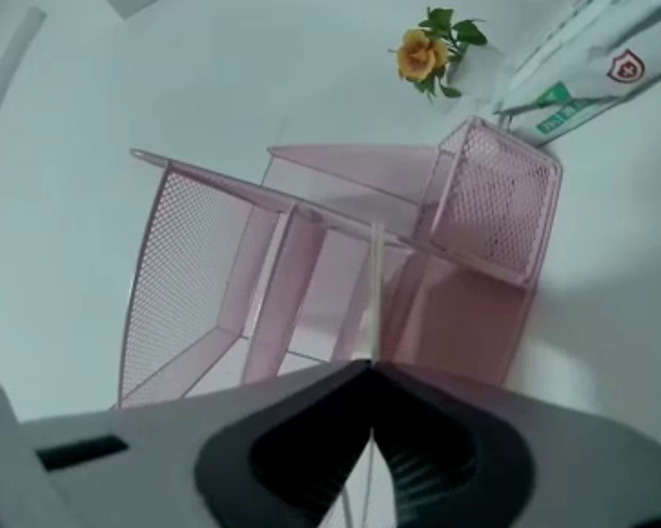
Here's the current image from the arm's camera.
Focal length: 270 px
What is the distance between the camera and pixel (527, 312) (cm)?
The camera sees pixel (527, 312) at a depth of 15.6 cm.
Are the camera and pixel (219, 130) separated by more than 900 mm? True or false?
False.
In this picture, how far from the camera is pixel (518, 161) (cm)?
From where the picture was taken, pixel (518, 161) is about 14.4 cm away.
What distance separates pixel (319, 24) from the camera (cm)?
The camera is separated from pixel (319, 24) by 45.4 cm.
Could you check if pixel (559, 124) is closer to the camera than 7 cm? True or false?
False.
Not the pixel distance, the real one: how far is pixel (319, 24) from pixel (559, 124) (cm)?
The direct distance between pixel (319, 24) and pixel (559, 124) works out to 55.1 cm.
